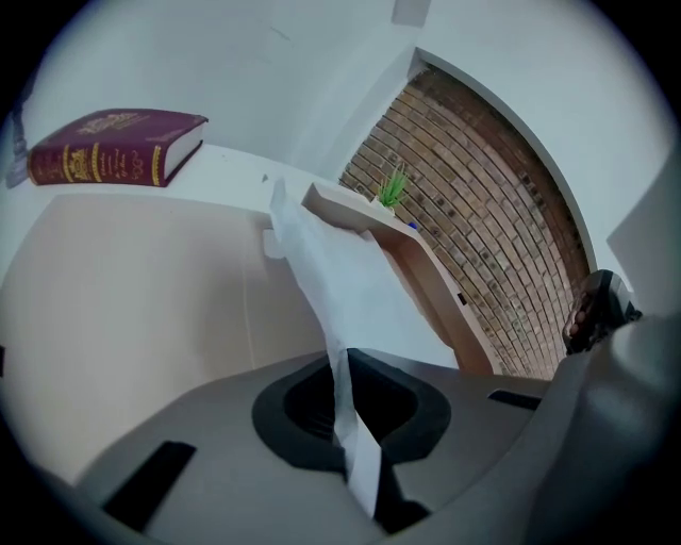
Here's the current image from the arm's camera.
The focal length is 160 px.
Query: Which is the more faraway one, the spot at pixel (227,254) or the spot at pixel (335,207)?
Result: the spot at pixel (335,207)
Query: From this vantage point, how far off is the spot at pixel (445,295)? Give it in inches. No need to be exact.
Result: around 8 inches
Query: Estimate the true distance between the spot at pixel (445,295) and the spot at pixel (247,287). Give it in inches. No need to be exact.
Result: around 9 inches
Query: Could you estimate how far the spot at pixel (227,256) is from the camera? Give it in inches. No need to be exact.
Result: around 4 inches
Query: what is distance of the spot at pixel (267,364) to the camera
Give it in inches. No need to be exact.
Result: around 3 inches
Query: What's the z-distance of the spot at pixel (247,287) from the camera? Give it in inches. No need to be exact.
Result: around 4 inches
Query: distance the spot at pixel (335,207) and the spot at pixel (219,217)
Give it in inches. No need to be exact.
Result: around 4 inches
